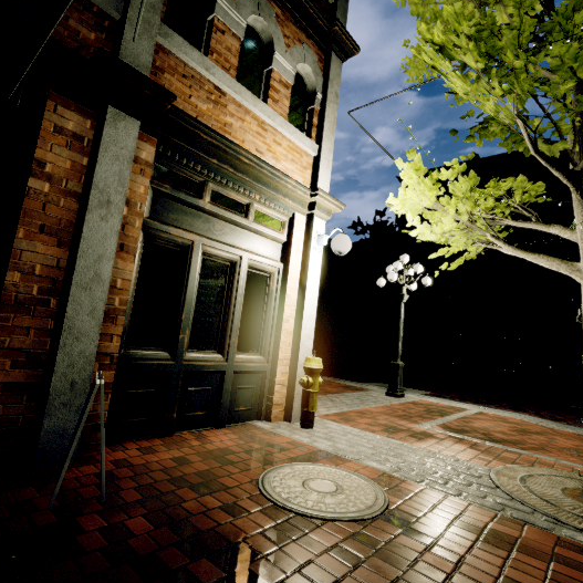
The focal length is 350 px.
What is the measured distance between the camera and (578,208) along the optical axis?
3.62 metres

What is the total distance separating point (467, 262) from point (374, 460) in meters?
23.3

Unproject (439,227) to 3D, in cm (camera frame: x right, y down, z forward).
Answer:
(195, -85, 459)

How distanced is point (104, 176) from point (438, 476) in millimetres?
4248

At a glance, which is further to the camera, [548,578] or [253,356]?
[253,356]

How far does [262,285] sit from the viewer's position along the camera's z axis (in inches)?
205

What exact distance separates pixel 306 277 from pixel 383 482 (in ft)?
9.48

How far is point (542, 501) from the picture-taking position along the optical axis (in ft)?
10.2

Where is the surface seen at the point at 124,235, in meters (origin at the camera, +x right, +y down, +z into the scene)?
(-1.61, -0.55, 3.46)

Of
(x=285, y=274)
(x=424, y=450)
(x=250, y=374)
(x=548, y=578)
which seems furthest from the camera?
(x=285, y=274)

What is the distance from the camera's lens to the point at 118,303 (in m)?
3.43

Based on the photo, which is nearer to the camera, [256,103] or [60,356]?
[60,356]

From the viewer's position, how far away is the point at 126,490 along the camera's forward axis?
2.62 metres

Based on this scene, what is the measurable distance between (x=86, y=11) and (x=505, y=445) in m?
7.25

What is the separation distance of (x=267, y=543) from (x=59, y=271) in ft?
8.92

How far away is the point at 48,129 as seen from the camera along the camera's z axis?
3.08 m

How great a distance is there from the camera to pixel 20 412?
2.96 meters

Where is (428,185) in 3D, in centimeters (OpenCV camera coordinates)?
(178, -138, 451)

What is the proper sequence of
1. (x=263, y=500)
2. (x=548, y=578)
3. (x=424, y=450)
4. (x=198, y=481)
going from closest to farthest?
(x=548, y=578)
(x=263, y=500)
(x=198, y=481)
(x=424, y=450)

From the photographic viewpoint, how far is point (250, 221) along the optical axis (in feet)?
15.8

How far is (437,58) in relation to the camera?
9.04 feet

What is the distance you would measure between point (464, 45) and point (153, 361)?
412 cm

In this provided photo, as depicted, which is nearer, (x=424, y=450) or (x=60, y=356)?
(x=60, y=356)
